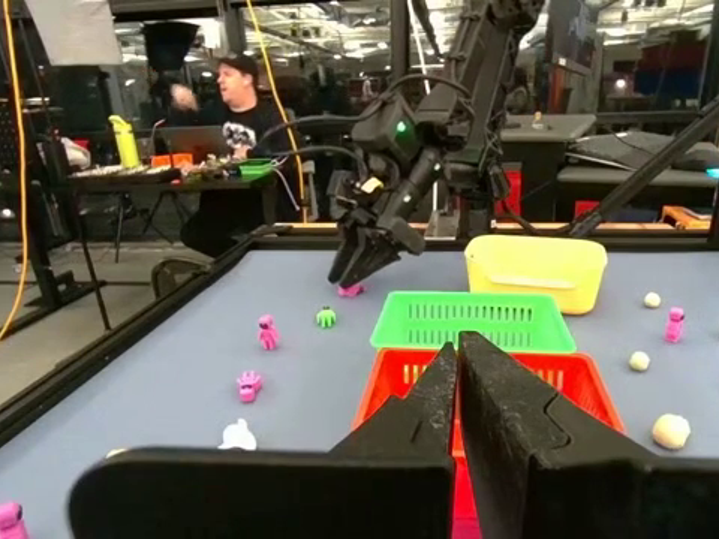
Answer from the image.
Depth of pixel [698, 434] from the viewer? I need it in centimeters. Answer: I'd say 32.8 centimeters.
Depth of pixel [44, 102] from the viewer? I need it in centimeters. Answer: I'd say 205.5 centimeters.
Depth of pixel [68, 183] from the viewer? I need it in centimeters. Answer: I'd say 220.8 centimeters.
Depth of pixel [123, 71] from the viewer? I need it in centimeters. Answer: I'd say 358.8 centimeters.
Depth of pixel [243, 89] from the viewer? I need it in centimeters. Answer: I'd say 243.2 centimeters.
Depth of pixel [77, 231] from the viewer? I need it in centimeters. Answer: I'd say 301.0 centimeters.
